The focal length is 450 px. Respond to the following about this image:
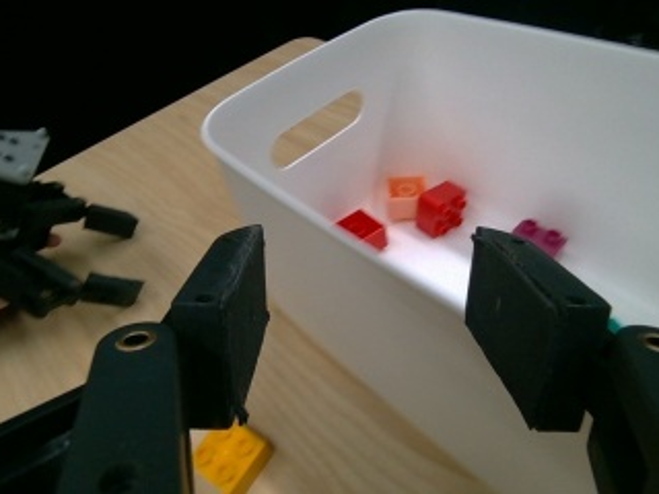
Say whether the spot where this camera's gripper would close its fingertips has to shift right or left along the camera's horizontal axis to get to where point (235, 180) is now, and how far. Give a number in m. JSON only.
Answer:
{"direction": "left", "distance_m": 0.052}

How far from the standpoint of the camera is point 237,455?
0.779ft

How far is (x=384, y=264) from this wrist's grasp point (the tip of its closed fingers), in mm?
35

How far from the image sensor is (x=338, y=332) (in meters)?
0.235

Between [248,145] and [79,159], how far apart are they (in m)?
0.334

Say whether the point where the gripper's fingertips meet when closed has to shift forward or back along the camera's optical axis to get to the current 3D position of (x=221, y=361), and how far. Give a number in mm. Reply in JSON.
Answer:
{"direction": "back", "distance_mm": 37}

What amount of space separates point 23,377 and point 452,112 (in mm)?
355

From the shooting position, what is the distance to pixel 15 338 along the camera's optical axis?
338 millimetres

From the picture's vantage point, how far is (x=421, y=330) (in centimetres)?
15.9

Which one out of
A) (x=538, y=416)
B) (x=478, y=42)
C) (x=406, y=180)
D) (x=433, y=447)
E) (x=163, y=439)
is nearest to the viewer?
(x=163, y=439)

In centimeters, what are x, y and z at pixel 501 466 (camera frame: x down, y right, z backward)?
(9.4, 7.4, -19.0)

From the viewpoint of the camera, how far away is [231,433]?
245 mm

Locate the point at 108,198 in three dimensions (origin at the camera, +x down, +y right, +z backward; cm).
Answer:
(-4.8, -21.9, -44.2)

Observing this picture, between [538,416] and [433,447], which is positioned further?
[433,447]

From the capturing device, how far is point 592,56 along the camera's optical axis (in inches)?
9.19

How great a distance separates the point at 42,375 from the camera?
0.312 metres

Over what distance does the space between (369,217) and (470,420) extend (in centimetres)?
18.0

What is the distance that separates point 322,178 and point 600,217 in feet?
0.594

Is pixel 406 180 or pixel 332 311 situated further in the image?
pixel 406 180

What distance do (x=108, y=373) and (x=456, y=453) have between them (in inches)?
8.05

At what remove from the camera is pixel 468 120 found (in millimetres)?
308

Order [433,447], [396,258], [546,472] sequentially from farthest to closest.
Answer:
[396,258], [433,447], [546,472]

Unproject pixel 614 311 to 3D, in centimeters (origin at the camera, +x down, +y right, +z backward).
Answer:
(4.2, 18.4, -28.7)

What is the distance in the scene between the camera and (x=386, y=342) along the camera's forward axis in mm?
193

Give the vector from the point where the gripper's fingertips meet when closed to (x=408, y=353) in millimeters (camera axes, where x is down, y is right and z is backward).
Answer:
(36, 23, -69)

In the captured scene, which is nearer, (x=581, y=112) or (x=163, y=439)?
(x=163, y=439)

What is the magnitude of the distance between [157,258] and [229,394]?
32.5cm
